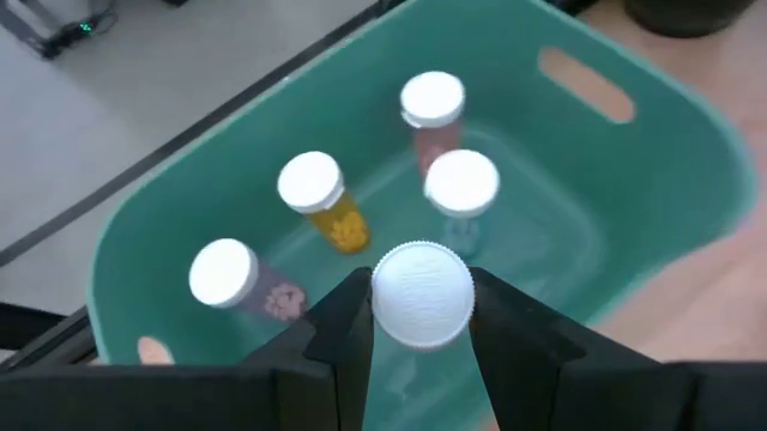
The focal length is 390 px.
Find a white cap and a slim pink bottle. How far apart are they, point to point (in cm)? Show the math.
White cap: pixel (422, 275), depth ~ 9.4 cm
Slim pink bottle: pixel (433, 96), depth ~ 16.3 cm
Gap in the image plane ~ 6.6 cm
Depth gap = 16.3 - 9.4 = 6.9 cm
Total distance = sqrt(gap in the image plane**2 + depth gap**2) = sqrt(6.6**2 + 6.9**2) = 9.5 cm
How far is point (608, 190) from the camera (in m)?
0.173
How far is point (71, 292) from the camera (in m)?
1.236
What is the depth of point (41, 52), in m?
1.849
